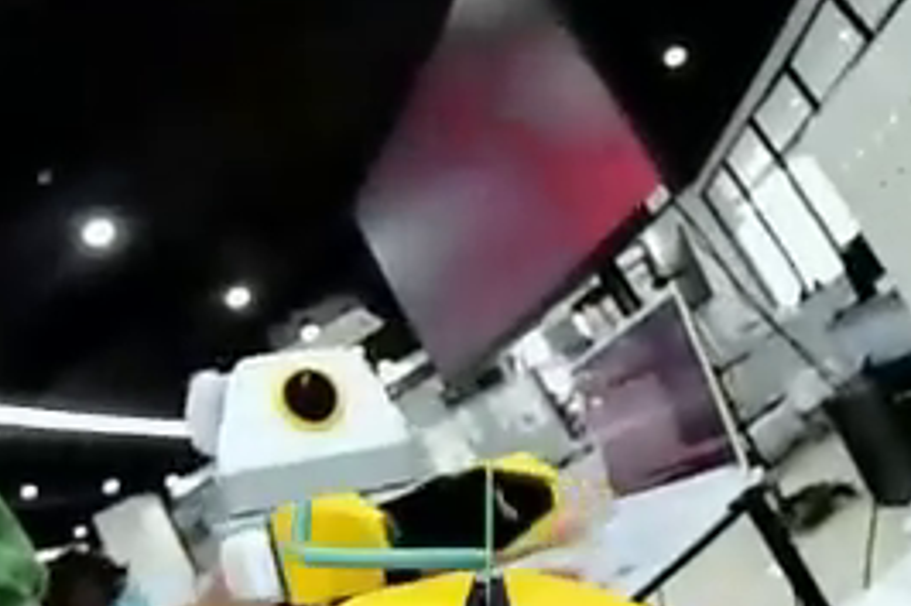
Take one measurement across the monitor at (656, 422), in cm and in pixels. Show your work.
True span ≈ 21.5 cm
Edges: (620, 330), (680, 480)
Span in pixels = √((680 − 620)² + (480 − 330)²) = 162 px
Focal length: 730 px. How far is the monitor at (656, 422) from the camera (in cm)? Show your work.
Depth = focal length × true span / span in pixels = 730 × 21.5 / 162 = 96.9 cm
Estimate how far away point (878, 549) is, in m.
2.116
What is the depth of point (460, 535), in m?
0.234
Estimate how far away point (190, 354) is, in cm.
492.2
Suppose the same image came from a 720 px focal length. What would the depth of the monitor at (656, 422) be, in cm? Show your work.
Depth = focal length × true span / span in pixels = 720 × 21.5 / 162 = 95.6 cm
